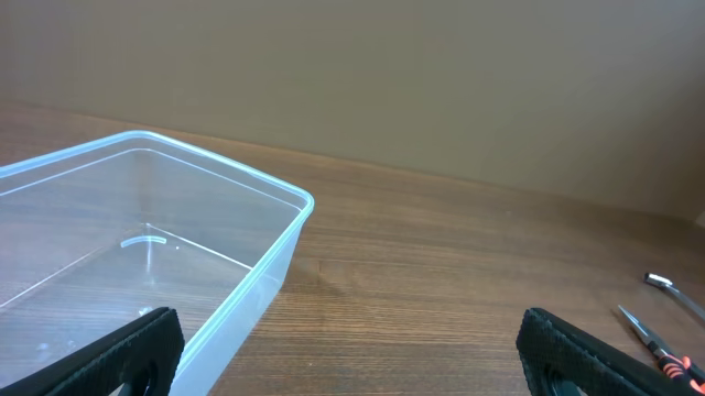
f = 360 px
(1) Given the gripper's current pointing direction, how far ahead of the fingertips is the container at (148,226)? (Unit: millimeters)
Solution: 242mm
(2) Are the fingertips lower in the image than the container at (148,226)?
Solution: Yes
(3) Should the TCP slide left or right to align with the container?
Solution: Left
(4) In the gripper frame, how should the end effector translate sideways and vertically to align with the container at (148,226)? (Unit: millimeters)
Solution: 208mm left / 112mm down
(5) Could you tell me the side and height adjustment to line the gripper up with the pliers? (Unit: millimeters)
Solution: 333mm right / 242mm down
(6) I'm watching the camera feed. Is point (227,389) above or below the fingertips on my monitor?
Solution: Below
